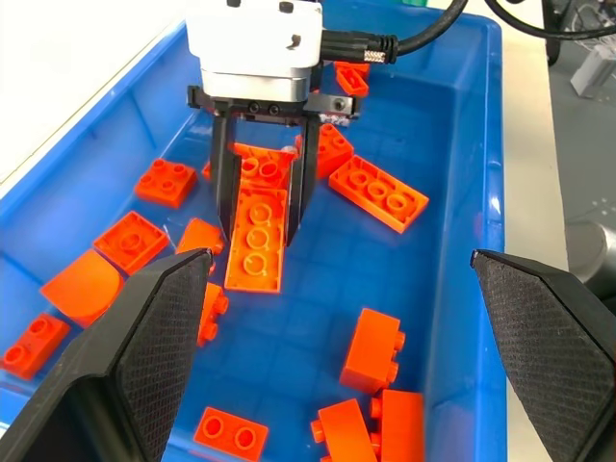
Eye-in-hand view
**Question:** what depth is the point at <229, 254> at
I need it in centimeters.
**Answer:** 20.3 cm.

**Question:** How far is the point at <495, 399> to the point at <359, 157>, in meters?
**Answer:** 0.187 m.

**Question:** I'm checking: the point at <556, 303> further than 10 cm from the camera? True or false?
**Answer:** False.

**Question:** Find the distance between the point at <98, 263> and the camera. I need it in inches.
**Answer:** 7.3 in.

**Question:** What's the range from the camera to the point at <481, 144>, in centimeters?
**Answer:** 20.3 cm.

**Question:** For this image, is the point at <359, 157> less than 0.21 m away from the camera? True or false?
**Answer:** False.

